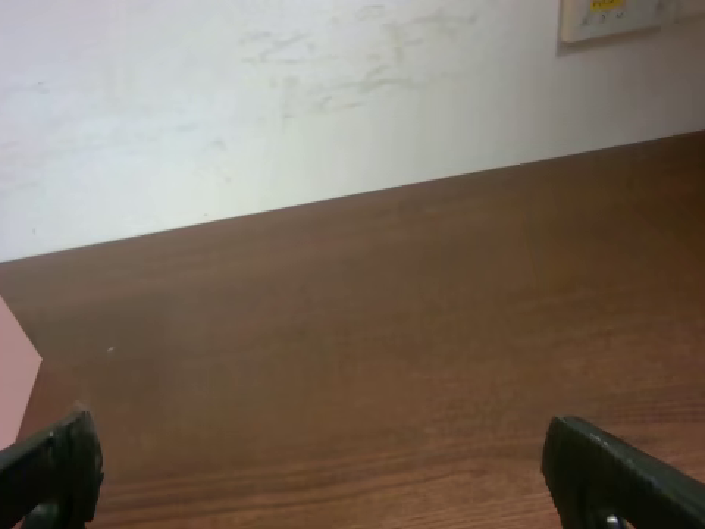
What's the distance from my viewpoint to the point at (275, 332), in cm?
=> 39.6 cm
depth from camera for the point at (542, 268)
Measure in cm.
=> 42.5 cm
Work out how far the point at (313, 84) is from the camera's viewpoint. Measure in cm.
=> 54.9 cm
